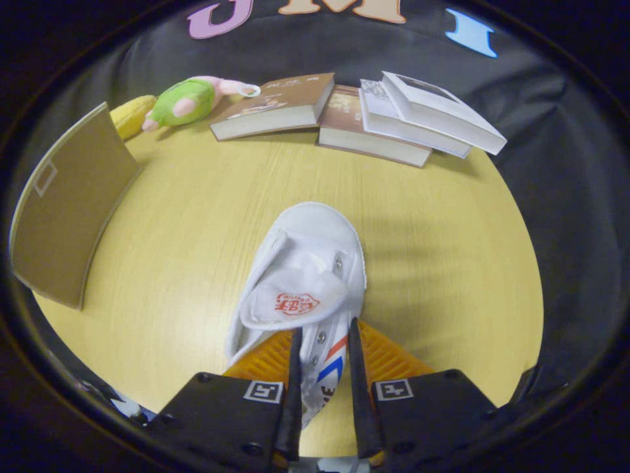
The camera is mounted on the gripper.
Q: is the spot at column 212, row 177 closer than 11 cm to the camera
(Y/N)
A: N
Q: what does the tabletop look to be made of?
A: wood or wood-effect laminate
Q: What's farther from the viewpoint: the smooth pale wood-grain table at column 430, row 230 or the matt white canvas shoe at column 298, row 276?
A: the smooth pale wood-grain table
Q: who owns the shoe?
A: can't tell from the photo
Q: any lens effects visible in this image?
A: yes, fisheye distortion with dark corners
